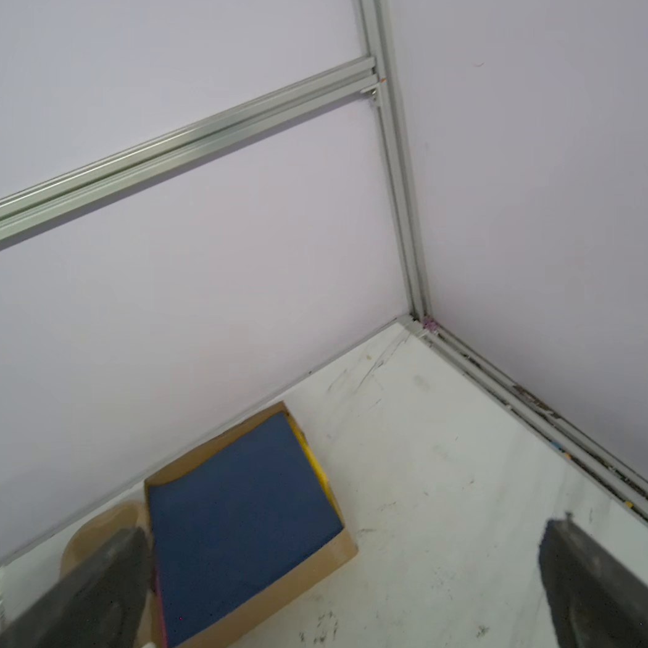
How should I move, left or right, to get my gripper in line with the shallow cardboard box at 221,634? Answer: left
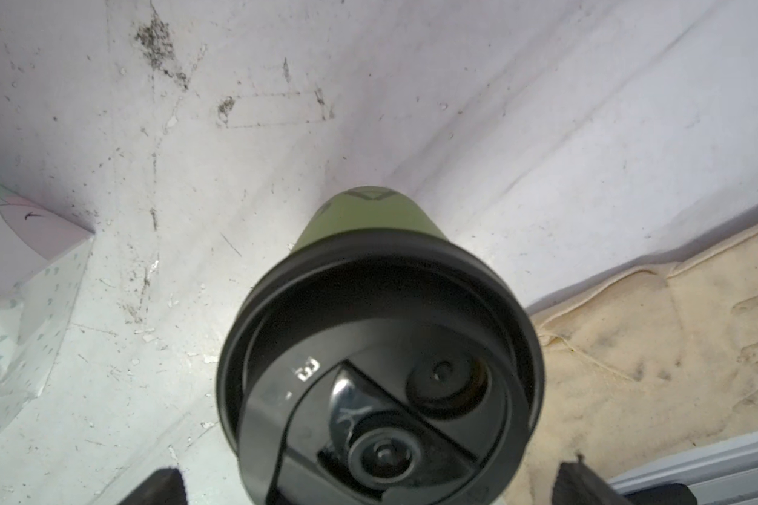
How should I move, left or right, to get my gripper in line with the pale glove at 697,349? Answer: right
